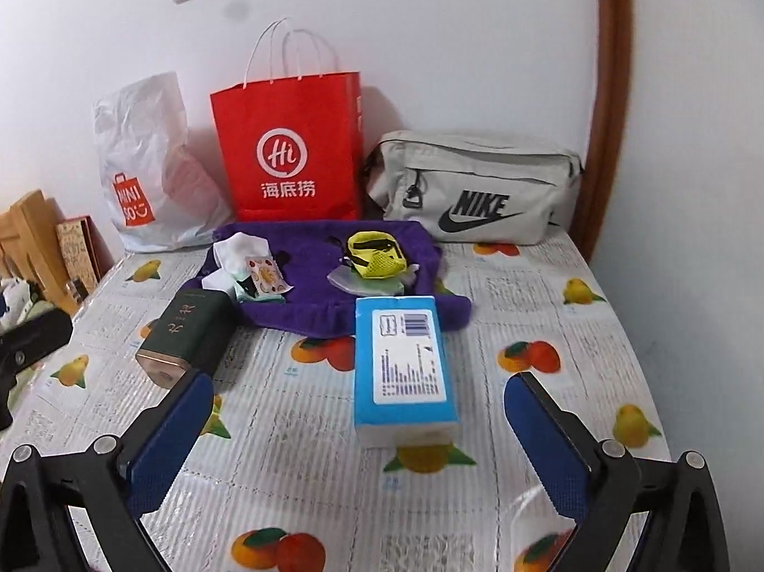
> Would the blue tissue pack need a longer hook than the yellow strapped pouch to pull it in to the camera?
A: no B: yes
A
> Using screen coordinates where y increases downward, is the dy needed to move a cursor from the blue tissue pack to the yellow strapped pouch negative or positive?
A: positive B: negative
B
